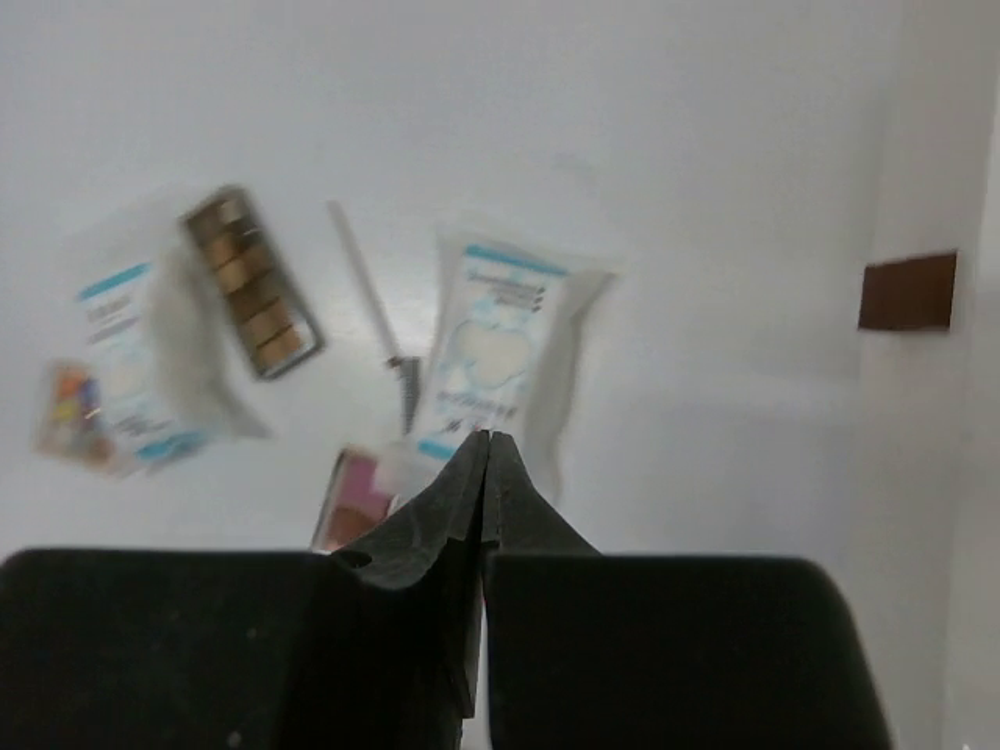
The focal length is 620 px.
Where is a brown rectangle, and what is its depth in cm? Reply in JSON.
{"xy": [907, 291], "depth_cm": 16.7}
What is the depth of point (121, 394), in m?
0.394
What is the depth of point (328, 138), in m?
0.413
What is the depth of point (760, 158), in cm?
36.2
